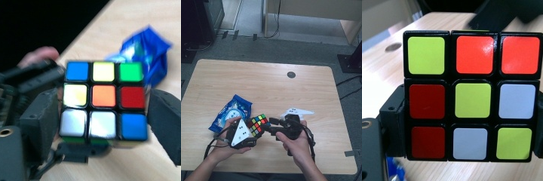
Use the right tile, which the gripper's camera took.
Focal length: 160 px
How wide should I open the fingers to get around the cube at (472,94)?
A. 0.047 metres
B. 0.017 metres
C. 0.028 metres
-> B
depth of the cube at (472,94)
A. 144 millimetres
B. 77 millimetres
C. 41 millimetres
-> B
